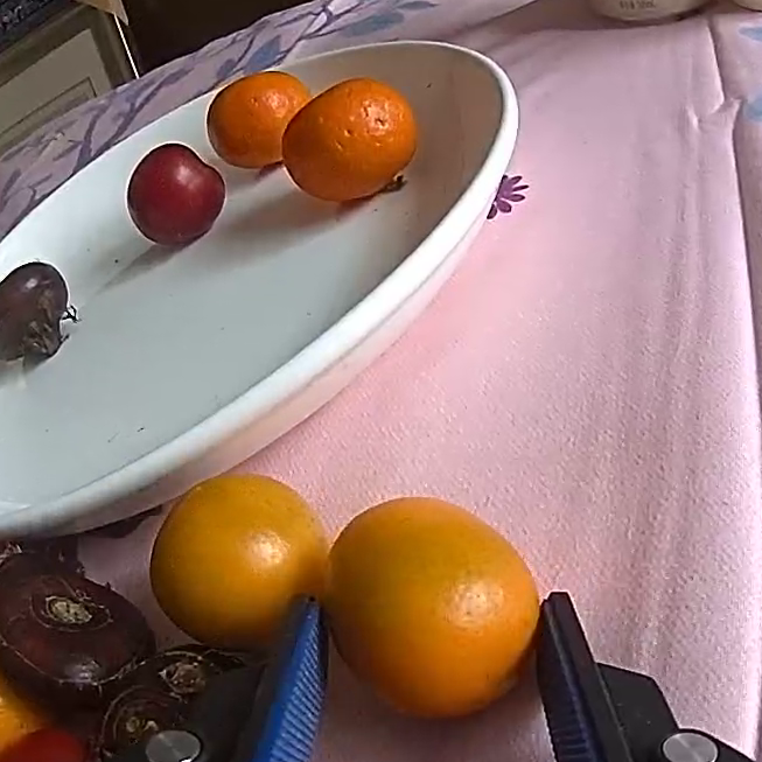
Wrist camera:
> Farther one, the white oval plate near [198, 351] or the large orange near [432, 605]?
the white oval plate
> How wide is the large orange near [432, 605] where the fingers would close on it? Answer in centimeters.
3.7 cm
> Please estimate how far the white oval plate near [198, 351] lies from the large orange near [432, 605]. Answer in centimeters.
14.5 cm
